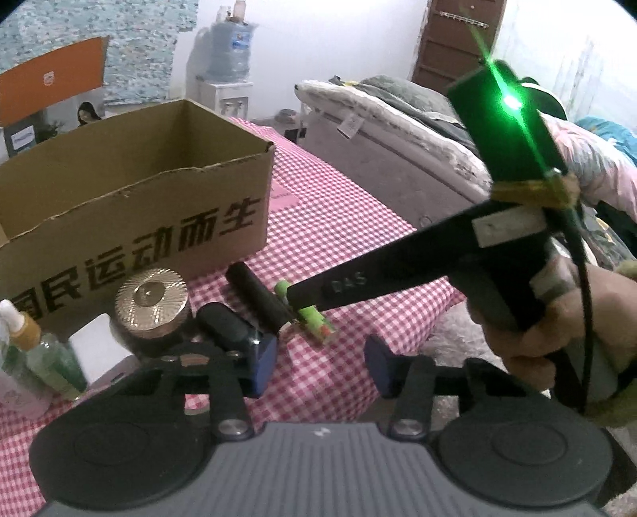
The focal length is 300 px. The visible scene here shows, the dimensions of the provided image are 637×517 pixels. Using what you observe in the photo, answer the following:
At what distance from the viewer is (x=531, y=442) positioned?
0.148ft

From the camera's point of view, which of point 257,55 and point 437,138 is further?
point 257,55

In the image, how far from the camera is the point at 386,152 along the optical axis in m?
0.641

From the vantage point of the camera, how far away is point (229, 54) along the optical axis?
1.311 metres

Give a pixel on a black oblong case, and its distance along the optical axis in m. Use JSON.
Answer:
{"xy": [223, 326], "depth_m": 0.210}

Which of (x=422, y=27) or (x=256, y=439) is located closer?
(x=256, y=439)

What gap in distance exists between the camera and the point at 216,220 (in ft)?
0.745

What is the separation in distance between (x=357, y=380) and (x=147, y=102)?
191.7 cm

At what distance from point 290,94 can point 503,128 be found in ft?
7.401

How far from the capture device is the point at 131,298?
17.6cm

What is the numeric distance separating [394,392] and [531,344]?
0.231 feet

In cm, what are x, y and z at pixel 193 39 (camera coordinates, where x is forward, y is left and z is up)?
(126.9, 78.1, 140.0)

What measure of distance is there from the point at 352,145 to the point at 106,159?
0.581 metres

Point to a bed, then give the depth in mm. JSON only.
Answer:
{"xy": [398, 131], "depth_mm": 588}

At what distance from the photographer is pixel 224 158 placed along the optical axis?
28.7 centimetres

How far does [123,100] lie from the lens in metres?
1.241

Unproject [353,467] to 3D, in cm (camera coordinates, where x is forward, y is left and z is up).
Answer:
(4.9, -0.6, -3.9)

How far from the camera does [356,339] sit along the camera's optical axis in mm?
236
